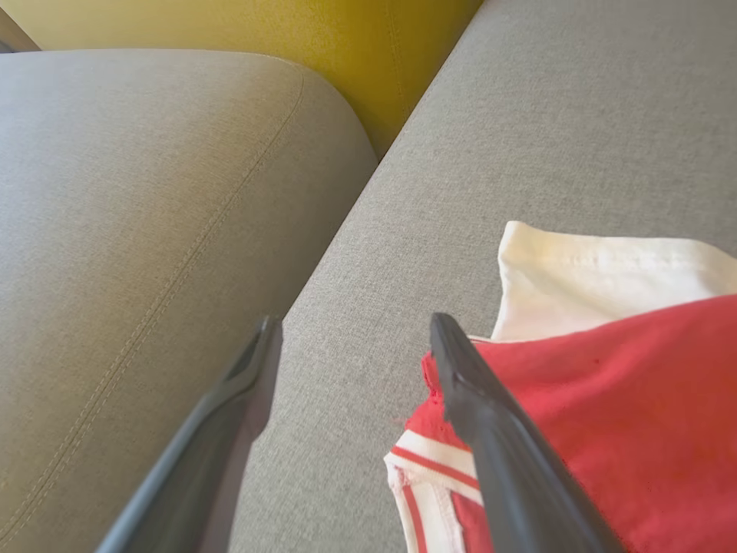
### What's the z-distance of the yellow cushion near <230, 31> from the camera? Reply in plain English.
It's about 46.0 cm away.

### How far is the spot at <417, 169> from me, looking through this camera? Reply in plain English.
The spot at <417, 169> sits about 24.1 cm away.

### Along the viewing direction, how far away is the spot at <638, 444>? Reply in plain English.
13.4 cm or so.

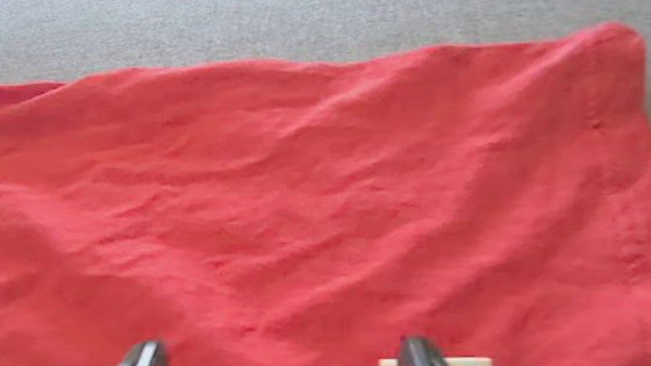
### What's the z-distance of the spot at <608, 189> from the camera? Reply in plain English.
It's about 18.1 cm away.

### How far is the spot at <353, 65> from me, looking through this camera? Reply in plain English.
The spot at <353, 65> sits about 22.9 cm away.

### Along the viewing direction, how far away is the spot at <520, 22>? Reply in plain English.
24.9 cm or so.

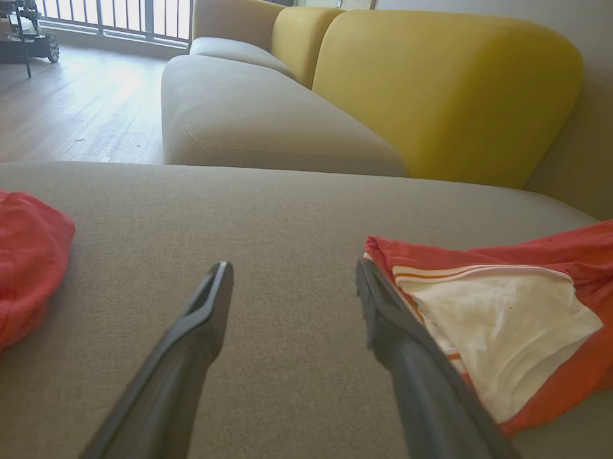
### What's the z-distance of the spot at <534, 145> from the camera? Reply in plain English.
It's about 78.6 cm away.

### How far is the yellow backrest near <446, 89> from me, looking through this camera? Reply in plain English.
The yellow backrest near <446, 89> sits about 76.6 cm away.

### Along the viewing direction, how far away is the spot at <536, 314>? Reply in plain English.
24.4 cm or so.

